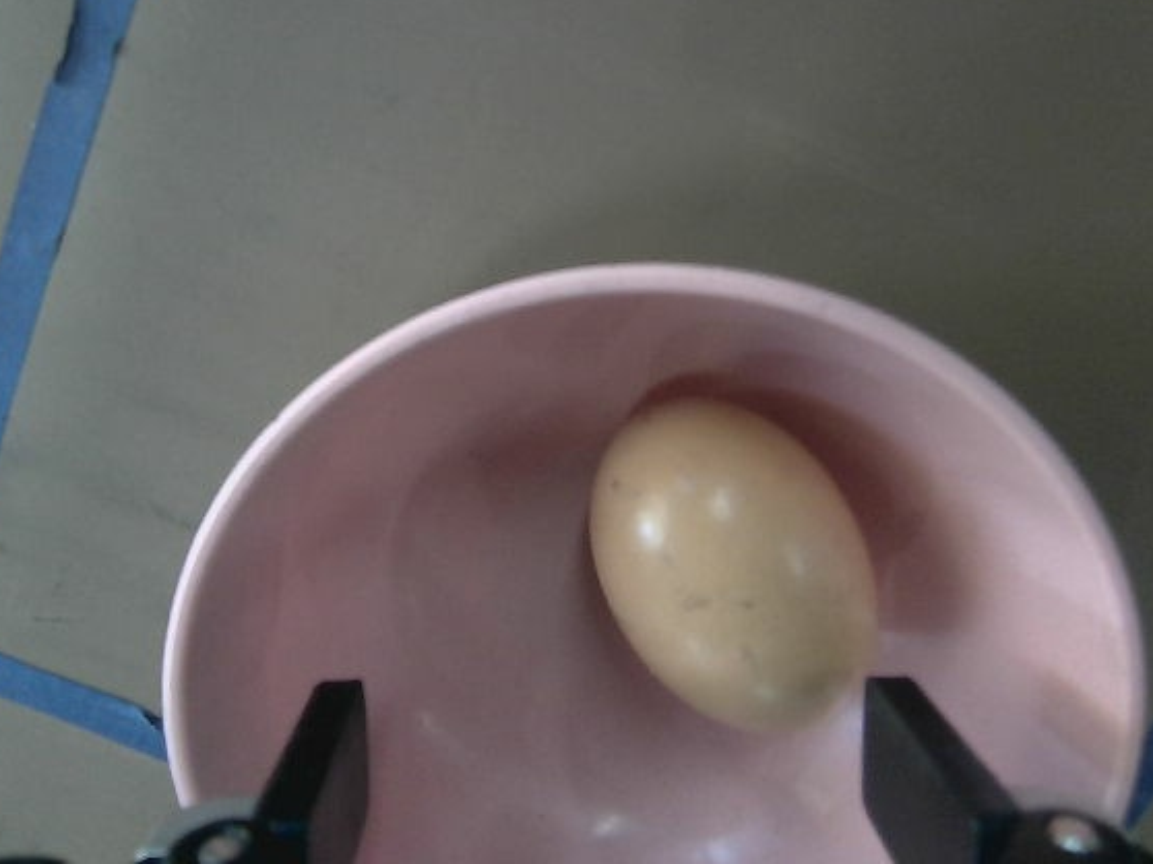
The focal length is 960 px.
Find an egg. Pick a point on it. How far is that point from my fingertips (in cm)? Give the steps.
Where the fingertips would meet: at (610, 714), depth ≈ 16.0 cm
Egg: at (726, 538), depth ≈ 14.7 cm
Forward = object depth - fingertip depth = 14.7 - 16.0 = -1.3 cm
Right of the fingertips ≈ 1.7 cm
Down from the fingertips ≈ -3.2 cm
Distance = √(forward² + right² + down²) = √((-1.3)² + 1.7² + (-3.2)²) = 3.8 cm
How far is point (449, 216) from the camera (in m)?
0.169
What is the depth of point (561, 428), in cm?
16.4
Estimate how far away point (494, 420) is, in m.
0.157
